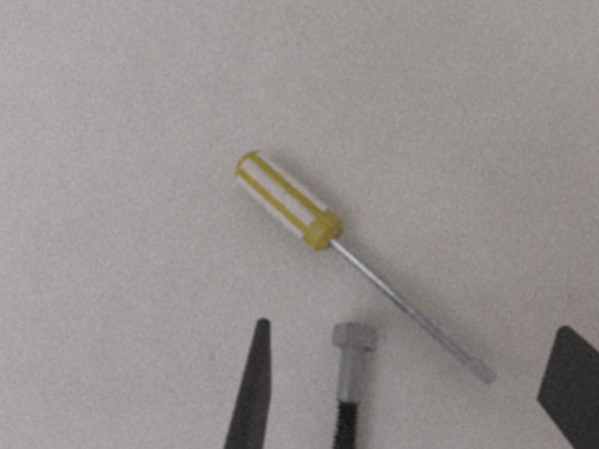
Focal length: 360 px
Depth comparison of the screwdriver seen at (327, 234) and pixel (132, 91): the farther is pixel (132, 91).
Pixel (535, 307) is at a depth of 154 mm.
Looking at the bolt seen at (348, 401) and pixel (585, 319), what sits nearer the lens is the bolt seen at (348, 401).
Depth-wise, of pixel (581, 191) and pixel (211, 63), the nearer is pixel (581, 191).
The camera is separated from pixel (318, 113) by 205 mm.
